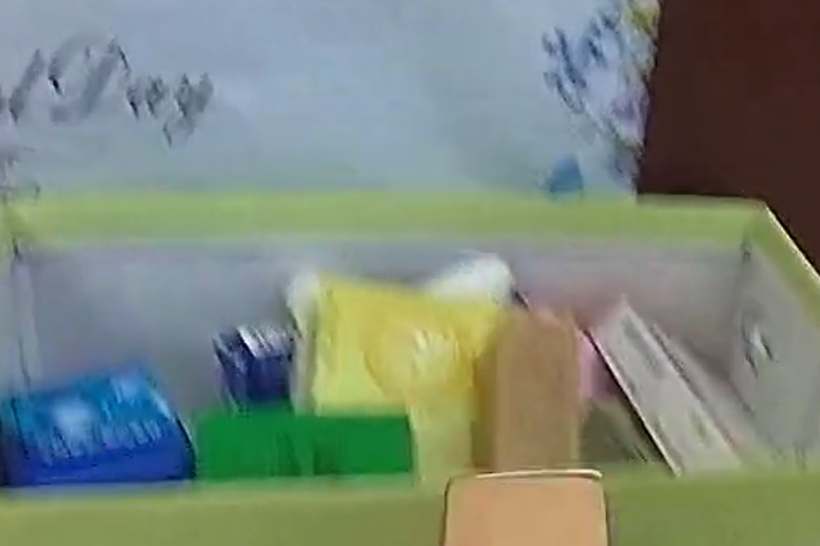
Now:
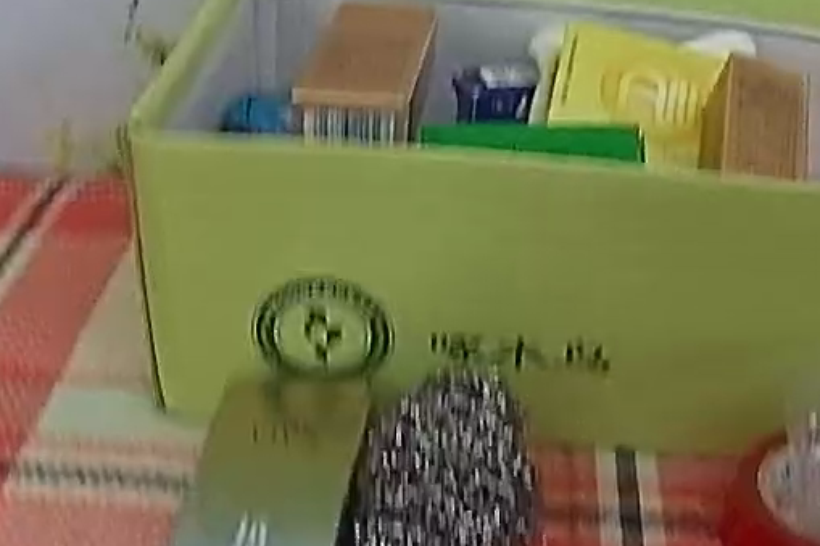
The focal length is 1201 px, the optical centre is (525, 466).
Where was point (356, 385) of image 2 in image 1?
out of view
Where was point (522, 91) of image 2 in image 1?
[285, 354]
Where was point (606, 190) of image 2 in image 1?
[382, 512]
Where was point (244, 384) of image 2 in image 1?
out of view
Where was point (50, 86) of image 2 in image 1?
out of view
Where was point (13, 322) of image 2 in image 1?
out of view
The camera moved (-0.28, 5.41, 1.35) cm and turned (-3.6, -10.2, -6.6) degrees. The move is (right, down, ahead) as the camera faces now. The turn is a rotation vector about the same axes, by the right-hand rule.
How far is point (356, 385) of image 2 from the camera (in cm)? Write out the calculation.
In image 1: out of view, so can't triangulate
Depth by eye ≈ 30.4 cm
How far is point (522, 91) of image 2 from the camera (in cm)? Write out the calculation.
In image 1: (285, 354)
Lens distortion: too large to triangulate
Depth by eye ≈ 36.9 cm
